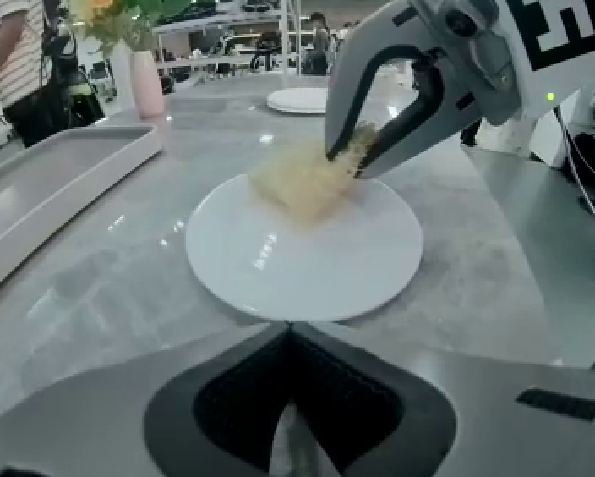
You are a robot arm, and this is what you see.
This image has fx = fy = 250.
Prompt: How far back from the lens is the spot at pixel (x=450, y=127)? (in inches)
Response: about 5.9 inches

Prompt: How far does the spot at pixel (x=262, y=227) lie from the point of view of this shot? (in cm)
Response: about 17.4 centimetres

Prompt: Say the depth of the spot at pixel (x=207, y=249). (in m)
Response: about 0.161 metres

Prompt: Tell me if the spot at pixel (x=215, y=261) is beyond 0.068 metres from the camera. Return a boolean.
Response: true

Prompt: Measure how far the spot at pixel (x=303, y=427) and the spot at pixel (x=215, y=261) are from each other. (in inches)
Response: about 4.0 inches

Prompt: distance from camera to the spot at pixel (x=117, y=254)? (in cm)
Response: about 15.7 centimetres

